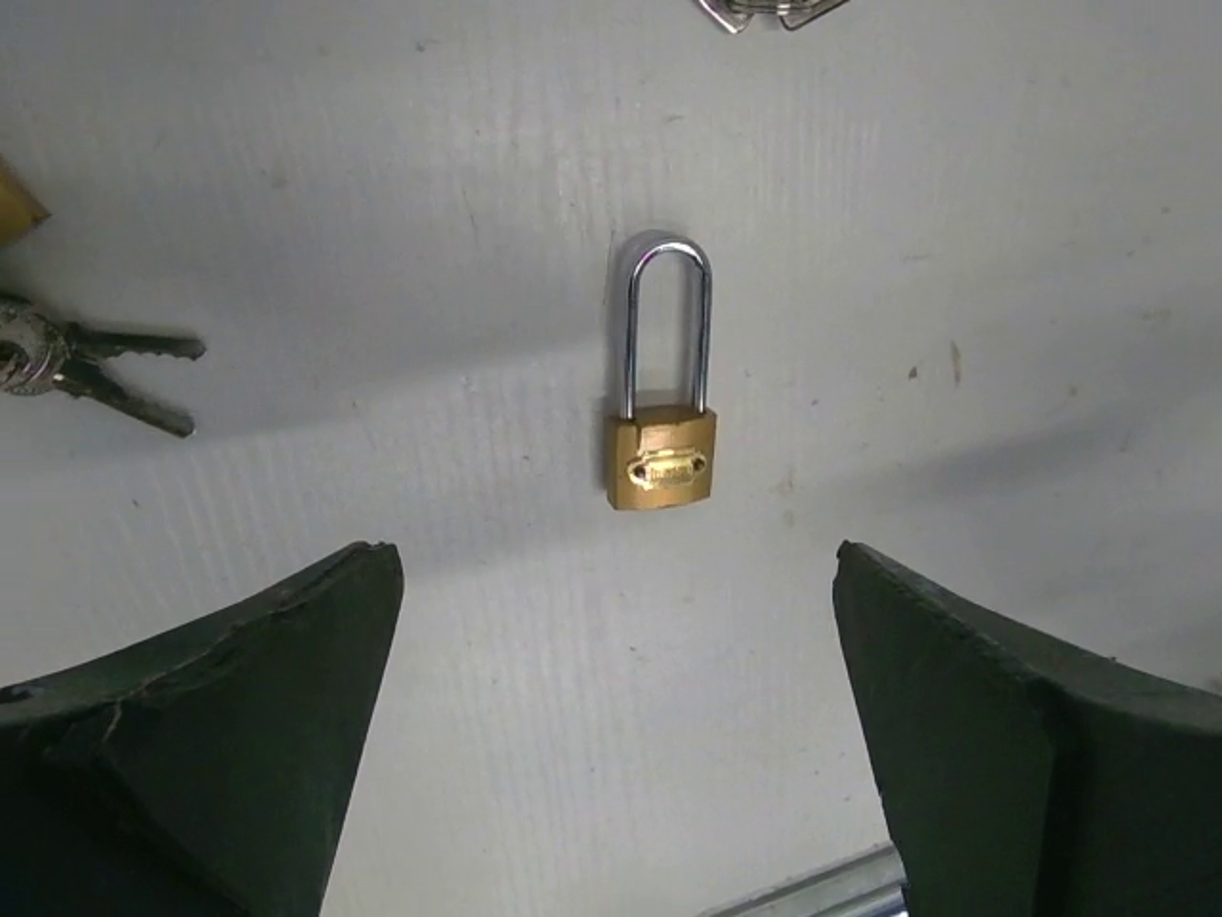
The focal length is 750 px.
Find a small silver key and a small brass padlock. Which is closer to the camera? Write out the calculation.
Small silver key: at (48, 354), depth ≈ 15.3 cm
Small brass padlock: at (659, 447), depth ≈ 20.2 cm
Comparison: 15.3 < 20.2
Closer to the camera: small silver key
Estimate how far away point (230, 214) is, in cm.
15.8
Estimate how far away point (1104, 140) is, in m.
0.22
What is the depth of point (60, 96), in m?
0.14
